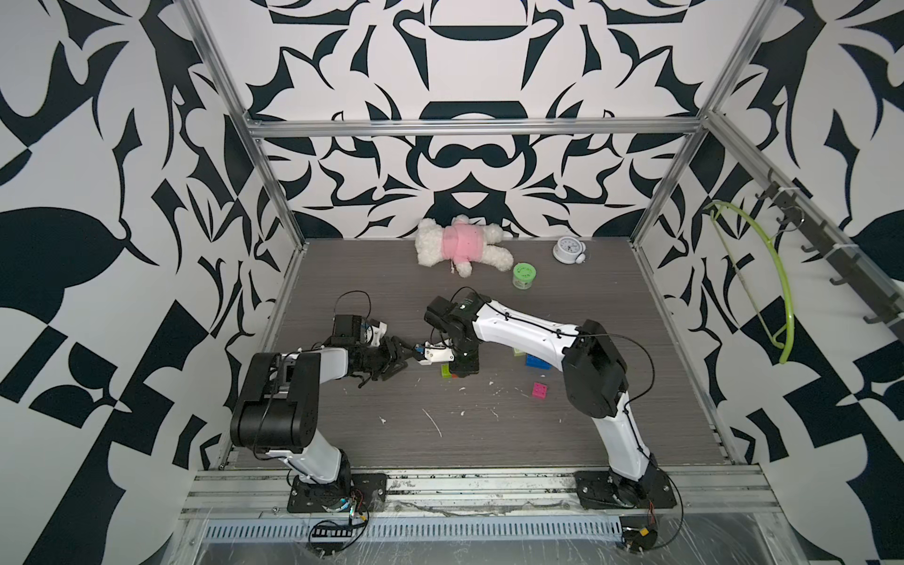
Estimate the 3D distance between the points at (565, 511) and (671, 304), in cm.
70.5
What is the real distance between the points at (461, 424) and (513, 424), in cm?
12.4
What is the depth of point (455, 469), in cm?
78.8
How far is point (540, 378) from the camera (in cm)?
91.9
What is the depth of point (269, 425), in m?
0.459
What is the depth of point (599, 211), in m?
1.190
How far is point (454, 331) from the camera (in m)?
0.668
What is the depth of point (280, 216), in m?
1.162
